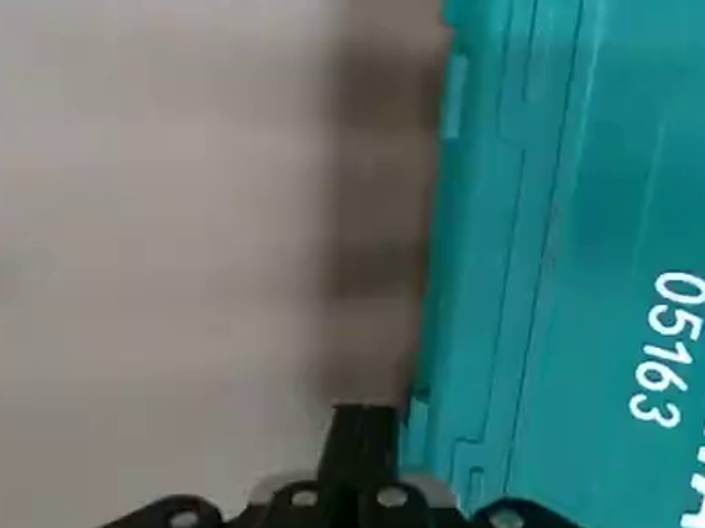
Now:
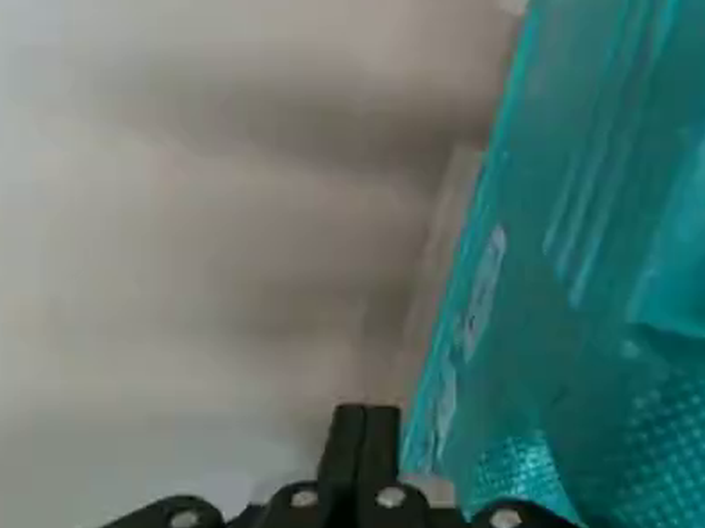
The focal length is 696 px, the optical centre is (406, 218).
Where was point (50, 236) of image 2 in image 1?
out of view
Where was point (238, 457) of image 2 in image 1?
[184, 431]
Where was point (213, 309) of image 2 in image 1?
[121, 276]
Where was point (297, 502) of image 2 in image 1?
on the gripper
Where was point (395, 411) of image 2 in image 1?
on the gripper
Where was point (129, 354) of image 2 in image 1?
[36, 335]
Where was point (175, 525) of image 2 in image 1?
on the gripper
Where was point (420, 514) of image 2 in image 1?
on the gripper
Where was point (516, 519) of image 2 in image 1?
on the gripper
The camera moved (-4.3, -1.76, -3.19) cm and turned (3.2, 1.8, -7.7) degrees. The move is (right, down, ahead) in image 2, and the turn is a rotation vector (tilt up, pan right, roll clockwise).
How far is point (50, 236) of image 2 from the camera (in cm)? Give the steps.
Same point in image 1: out of view, so can't triangulate
Estimated depth ≈ 27.5 cm
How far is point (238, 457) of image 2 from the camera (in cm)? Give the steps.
Same point in image 1: (184, 431)
Lens distortion: small
With the camera's turn undone = (184, 431) rotated by (-3.2, -1.8, 7.7) degrees = (125, 442)
Disparity in x = 125 - 238 = -113 px
Pixels from centre = 125 - 406 = -281 px
Depth = (focal length · move right - pixels from centre · move ahead) / disparity = (696 · (-4.3) - (-281) · (-3.19)) / (-113) = (-2992.8 - 896.39) / (-113) = -3889.19 / (-113) = 34.4 cm
